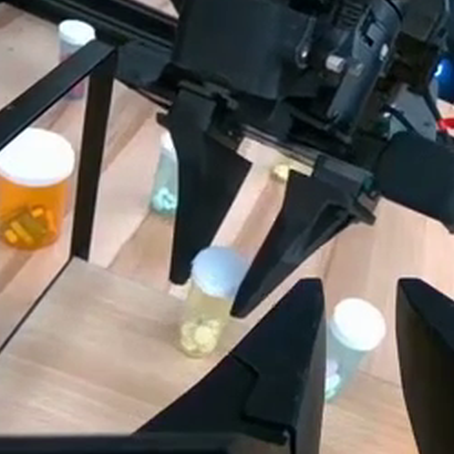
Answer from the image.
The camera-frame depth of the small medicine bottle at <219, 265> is 27.8 centimetres.
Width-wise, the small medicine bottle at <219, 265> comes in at 2.1 centimetres.
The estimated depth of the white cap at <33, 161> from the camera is 34.3 centimetres.
